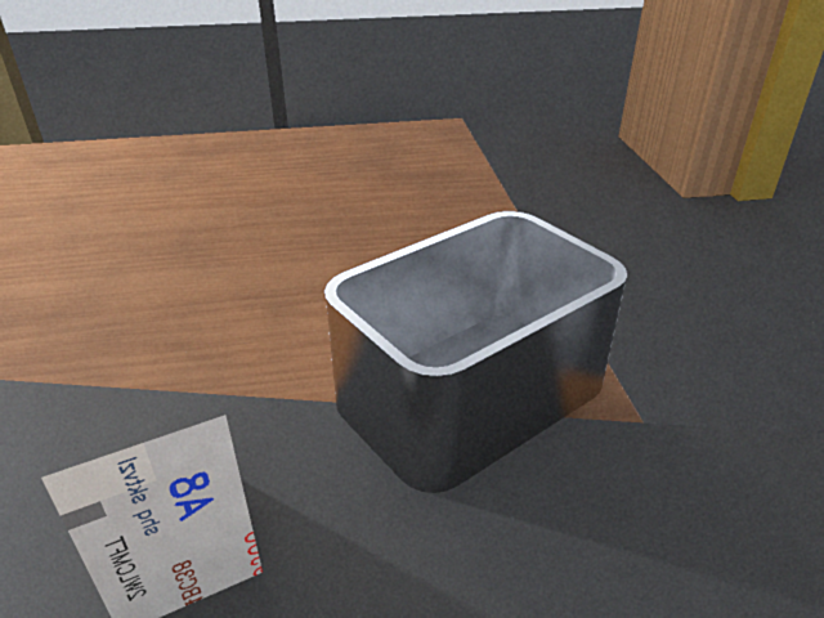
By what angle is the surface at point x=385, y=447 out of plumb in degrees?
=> 0°.
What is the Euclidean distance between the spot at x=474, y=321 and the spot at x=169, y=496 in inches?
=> 9 in.
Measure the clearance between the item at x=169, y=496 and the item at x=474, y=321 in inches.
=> 3 in.
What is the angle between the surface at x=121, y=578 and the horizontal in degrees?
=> 90°.
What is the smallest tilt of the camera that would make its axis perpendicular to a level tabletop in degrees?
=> 54°.
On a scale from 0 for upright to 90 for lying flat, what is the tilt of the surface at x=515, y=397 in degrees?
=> 0°.
